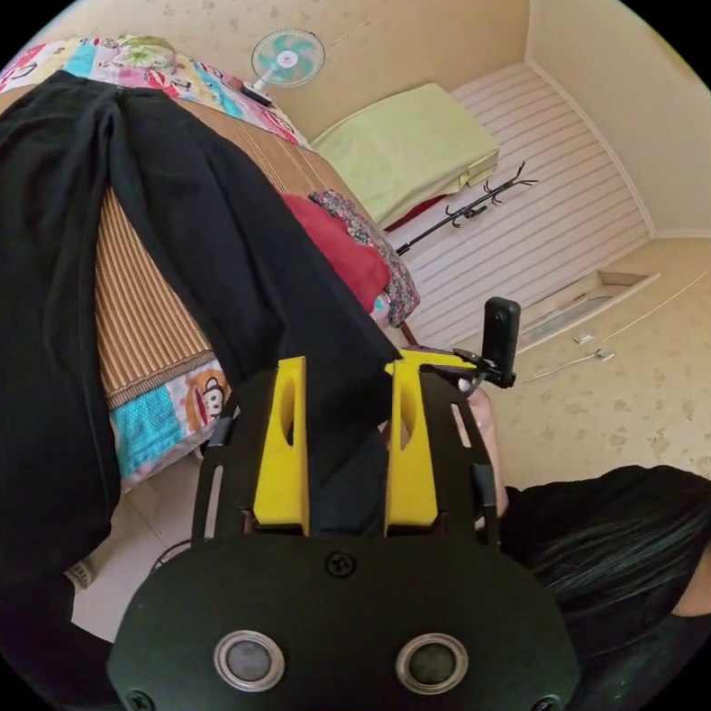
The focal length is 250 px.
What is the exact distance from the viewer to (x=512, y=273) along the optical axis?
206.7 centimetres

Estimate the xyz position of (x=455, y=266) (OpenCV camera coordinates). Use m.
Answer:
(0.941, -0.846, 2.213)

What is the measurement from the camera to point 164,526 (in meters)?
0.531

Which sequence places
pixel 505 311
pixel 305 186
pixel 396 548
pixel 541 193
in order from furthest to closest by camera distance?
pixel 541 193 > pixel 305 186 > pixel 505 311 > pixel 396 548

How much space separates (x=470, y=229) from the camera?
2.041 m

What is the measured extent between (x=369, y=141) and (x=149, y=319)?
2.229 m

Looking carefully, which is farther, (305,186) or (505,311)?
(305,186)

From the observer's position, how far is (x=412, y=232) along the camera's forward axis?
7.221 feet

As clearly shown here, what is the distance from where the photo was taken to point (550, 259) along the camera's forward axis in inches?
74.57

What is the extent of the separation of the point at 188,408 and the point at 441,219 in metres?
2.451

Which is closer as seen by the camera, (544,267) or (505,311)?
(505,311)

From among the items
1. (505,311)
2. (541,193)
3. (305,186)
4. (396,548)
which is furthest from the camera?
(541,193)

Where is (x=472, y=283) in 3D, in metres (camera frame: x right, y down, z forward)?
(1.112, -0.692, 2.221)

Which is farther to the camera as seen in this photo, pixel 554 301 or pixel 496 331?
pixel 554 301

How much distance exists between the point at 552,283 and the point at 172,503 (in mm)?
3059

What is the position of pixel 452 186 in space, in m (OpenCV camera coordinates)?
(0.833, -1.452, 1.819)

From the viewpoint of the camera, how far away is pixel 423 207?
2058 millimetres

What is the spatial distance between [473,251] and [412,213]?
0.666 meters

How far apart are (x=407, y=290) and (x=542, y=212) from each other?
6.883ft

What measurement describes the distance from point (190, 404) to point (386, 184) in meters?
2.088

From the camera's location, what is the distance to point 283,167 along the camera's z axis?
2.122 feet

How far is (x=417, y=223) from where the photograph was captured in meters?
2.151

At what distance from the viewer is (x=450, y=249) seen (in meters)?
2.167
